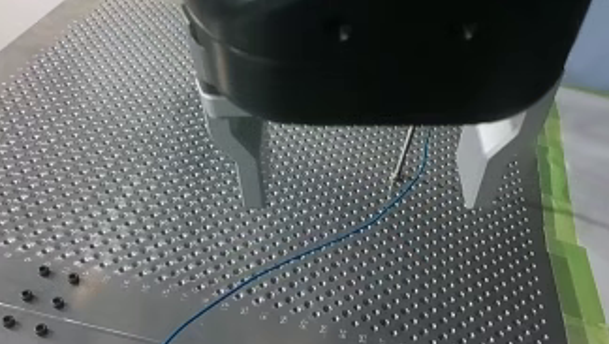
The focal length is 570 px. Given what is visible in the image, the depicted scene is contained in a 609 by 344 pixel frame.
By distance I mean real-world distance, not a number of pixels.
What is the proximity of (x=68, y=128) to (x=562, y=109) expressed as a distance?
30.52 inches

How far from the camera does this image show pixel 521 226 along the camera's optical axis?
2.354ft

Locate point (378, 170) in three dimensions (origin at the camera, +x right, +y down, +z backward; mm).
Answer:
(100, -3, -762)

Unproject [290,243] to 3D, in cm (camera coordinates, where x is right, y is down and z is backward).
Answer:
(-1.6, 8.0, -63.9)

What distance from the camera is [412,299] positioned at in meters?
0.603

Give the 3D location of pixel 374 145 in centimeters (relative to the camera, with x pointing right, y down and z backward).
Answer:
(10.0, -3.7, -80.2)

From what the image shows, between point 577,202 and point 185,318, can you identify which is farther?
point 577,202

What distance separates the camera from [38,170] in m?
0.669

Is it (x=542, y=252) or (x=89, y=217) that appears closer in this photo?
(x=89, y=217)

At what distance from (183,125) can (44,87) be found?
0.198 m

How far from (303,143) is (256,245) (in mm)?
200

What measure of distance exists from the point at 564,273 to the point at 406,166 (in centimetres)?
23.7

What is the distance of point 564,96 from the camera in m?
1.001

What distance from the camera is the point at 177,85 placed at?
84.3 cm

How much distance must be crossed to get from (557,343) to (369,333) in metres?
0.201

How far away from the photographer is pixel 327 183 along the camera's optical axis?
0.726 meters

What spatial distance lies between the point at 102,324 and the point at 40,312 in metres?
0.057

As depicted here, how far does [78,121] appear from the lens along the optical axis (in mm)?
747

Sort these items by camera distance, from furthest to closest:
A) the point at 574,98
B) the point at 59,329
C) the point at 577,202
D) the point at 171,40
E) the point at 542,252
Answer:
1. the point at 574,98
2. the point at 171,40
3. the point at 577,202
4. the point at 542,252
5. the point at 59,329

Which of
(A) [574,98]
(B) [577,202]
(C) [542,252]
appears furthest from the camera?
(A) [574,98]

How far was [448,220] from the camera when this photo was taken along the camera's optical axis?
706 mm

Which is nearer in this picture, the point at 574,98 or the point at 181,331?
the point at 181,331

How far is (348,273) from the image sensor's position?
2.033 ft
